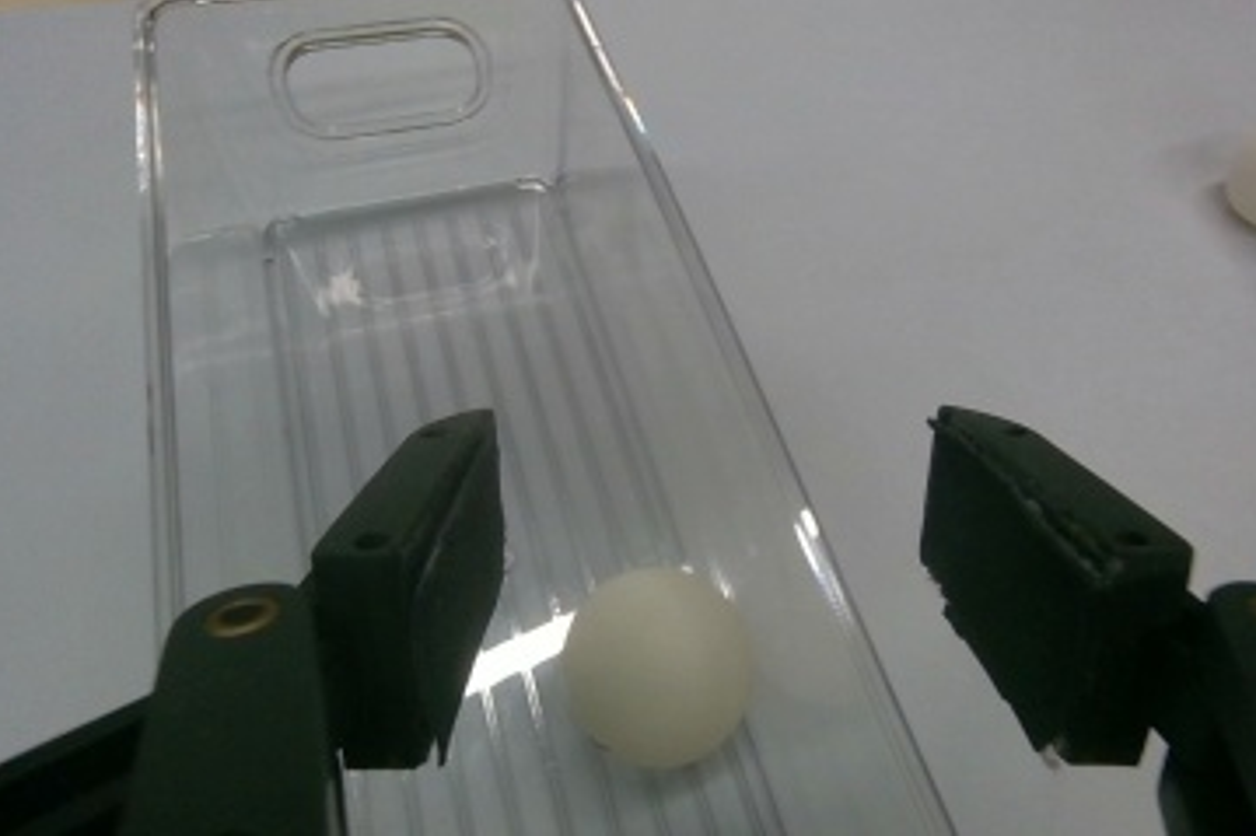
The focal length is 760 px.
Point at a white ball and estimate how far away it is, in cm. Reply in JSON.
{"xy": [655, 666], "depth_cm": 14.5}
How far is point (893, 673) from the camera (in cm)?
19.0
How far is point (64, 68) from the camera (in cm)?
25.7
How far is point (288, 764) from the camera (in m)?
0.052
